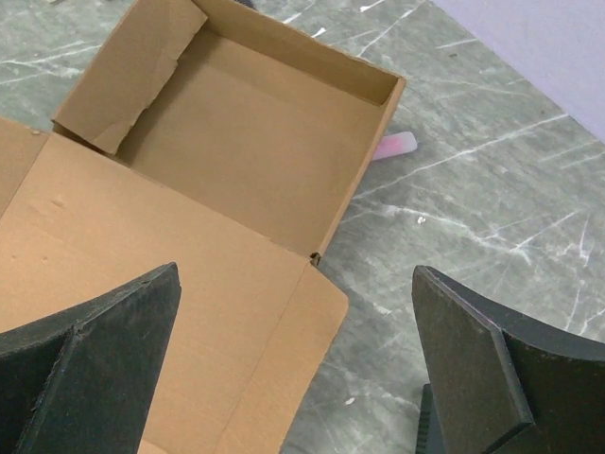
- How far is the flat lid panel at (126, 235) from me, looking through this camera? Report lengths in mm. Leave out the unit.
= 337
- Of the spot at pixel (129, 333) and the spot at pixel (568, 81), which one is farther from the camera?
= spot at pixel (568, 81)
- What distance separates the spot at pixel (545, 328) from the camera? Report lengths in mm. Leave out the unit.
= 87
- Say which is nearer to the lens: the spot at pixel (370, 130) or the spot at pixel (296, 314).
= spot at pixel (296, 314)
- Checking: how far is the spot at pixel (8, 186) from my camera right now? Report lengths in mm. Leave out the unit.
= 353
- If you stretched a string from the spot at pixel (8, 186) straight to the flat lid panel at (126, 235), how long would it be? Report lengths in mm. Leave out the unit.
= 116
- How far is the spot at pixel (568, 81) located from the spot at pixel (545, 328)? Report lengths in mm. Leave out the unit.
= 508
- Camera distance of the spot at pixel (480, 205)? Report lengths in mm. Leave out the unit.
= 429
